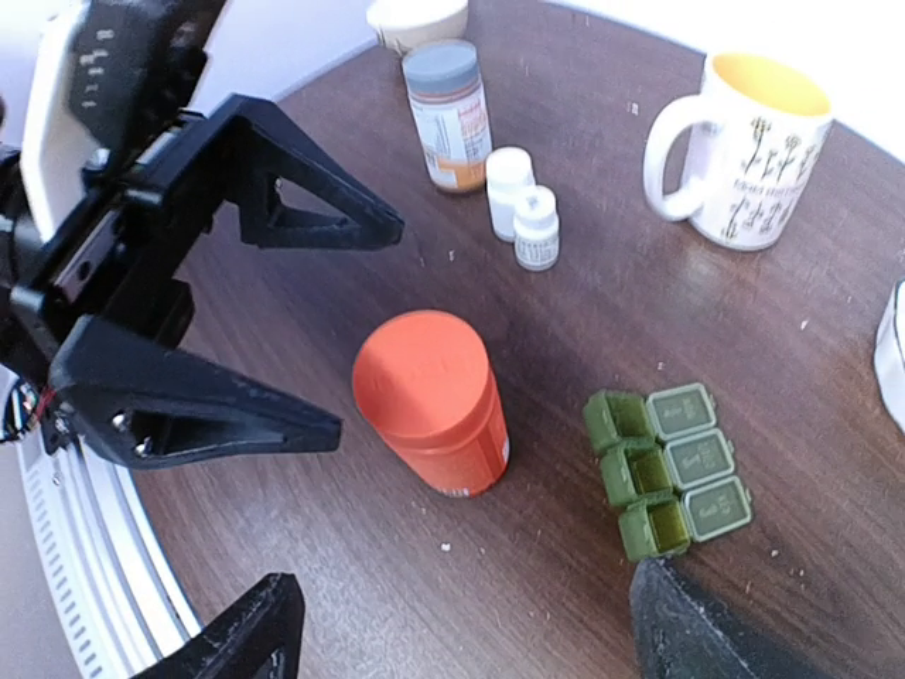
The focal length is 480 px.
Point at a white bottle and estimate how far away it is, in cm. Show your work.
Location: (535, 222)
Edges: (515, 228), (557, 228)
Size in the image = 557 − 515 = 42 px
Physical size ≈ 2.7 cm
Distance from the camera = focal length × physical size / size in the image = 480 × 2.7 / 42 = 30.9 cm
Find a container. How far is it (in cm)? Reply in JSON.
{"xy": [441, 71], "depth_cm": 27.9}
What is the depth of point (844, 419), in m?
0.229
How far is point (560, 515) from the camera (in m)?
0.238
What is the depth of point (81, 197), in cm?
12.0
